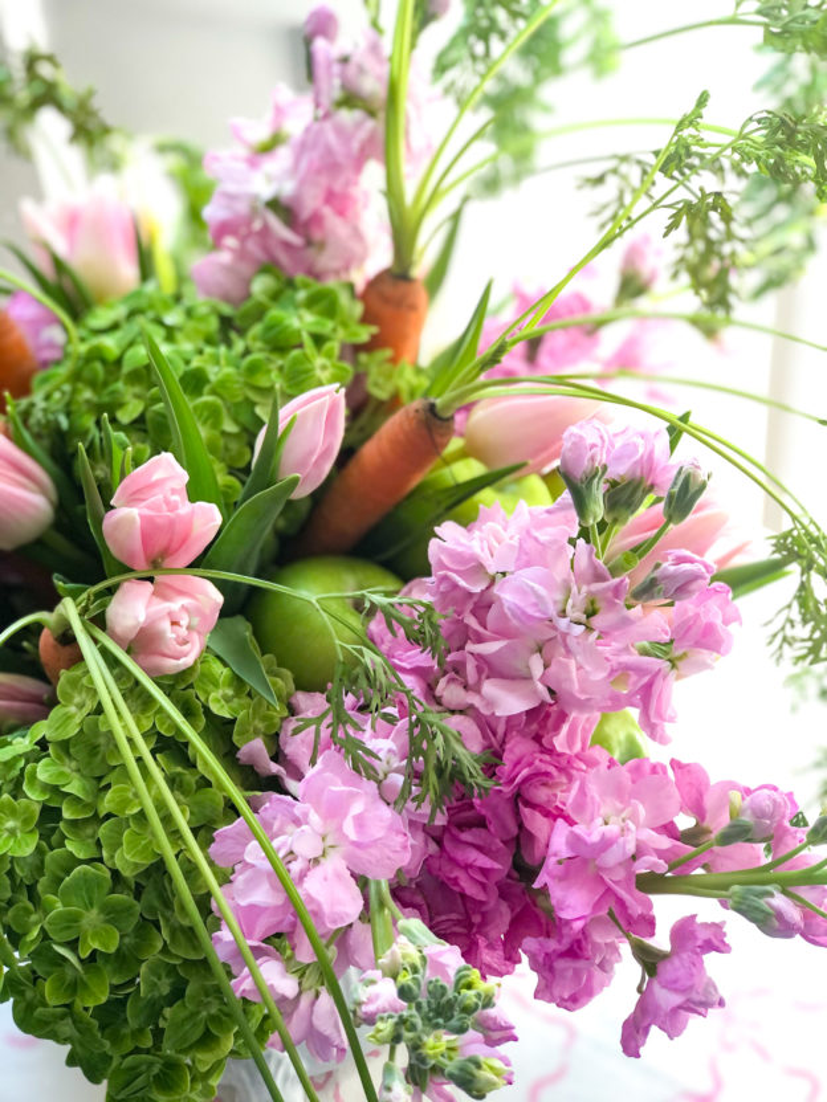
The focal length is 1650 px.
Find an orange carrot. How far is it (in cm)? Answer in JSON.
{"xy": [377, 478], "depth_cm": 76.8}
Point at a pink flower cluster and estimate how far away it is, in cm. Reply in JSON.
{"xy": [309, 174], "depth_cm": 83.9}
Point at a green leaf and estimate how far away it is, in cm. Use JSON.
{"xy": [184, 431], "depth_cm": 69.4}
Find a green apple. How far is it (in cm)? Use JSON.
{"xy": [310, 621], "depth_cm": 71.7}
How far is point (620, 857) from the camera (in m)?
0.603
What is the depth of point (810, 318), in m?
1.029
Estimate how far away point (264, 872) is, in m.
0.606
